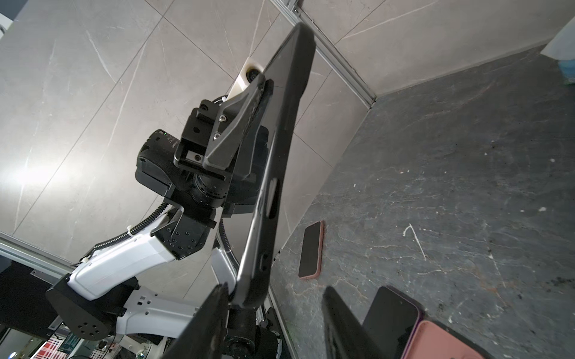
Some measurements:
how far left right up down to get on the black phone case at (x=279, y=149)
(in millimeters)
=> right: 3 mm, up: 56 mm
I need the approach-axis distance from the fingertips to the black phone case at (x=279, y=149). (in millimeters)
=> 32 mm
